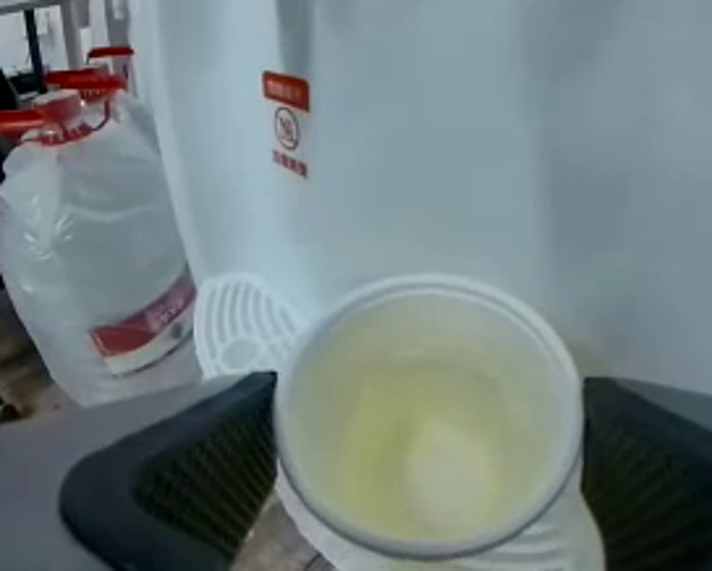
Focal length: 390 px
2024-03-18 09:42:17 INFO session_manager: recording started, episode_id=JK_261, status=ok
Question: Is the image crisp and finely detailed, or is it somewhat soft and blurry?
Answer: Somewhat soft and blurry

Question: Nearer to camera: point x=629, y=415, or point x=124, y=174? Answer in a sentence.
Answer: Point x=629, y=415 is closest.

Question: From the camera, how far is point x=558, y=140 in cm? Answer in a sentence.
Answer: I'd say 7.4 cm.

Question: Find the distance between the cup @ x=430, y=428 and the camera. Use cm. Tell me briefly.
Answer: Estimated at 10.0 cm.

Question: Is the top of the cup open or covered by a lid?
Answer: Open

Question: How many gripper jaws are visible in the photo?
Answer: Two

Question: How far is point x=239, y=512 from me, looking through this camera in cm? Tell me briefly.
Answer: 8.9 cm or so.

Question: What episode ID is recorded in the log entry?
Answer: The recorded episode ID is JK_261.

